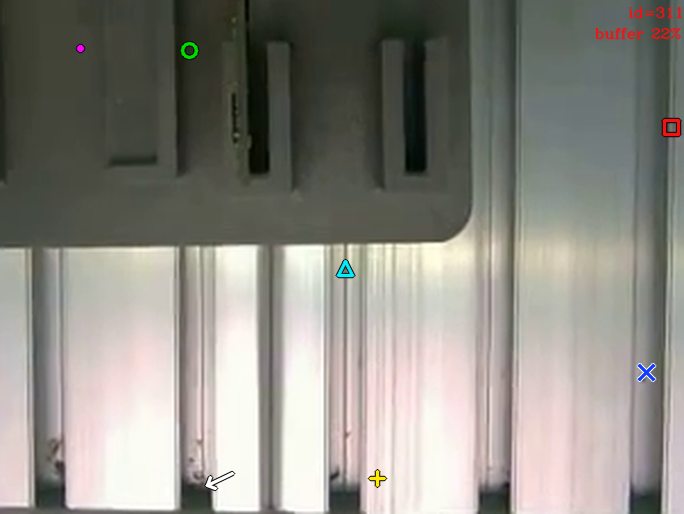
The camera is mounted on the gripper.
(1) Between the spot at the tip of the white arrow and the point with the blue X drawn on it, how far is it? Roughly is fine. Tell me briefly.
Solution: 12 cm or so.
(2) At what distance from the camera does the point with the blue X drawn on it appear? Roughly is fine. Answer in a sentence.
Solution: It's 25 cm away.
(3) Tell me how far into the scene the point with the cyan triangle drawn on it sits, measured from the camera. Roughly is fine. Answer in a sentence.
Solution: It's about 24 cm away.
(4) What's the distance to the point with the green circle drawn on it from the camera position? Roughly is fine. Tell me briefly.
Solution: Estimated at 22 cm.
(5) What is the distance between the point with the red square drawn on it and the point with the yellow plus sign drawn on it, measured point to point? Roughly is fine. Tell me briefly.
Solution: Close to 12 cm.
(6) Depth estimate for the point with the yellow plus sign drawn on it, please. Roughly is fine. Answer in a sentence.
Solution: The point with the yellow plus sign drawn on it sits about 25 cm away.
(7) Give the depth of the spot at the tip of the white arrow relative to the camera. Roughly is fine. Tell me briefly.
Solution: About 25 cm from the camera.
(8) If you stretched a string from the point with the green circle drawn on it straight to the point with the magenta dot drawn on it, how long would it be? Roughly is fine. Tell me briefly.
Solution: About 3 cm.
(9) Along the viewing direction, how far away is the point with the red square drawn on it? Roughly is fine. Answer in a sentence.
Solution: It's roughly 23 cm from the lens.
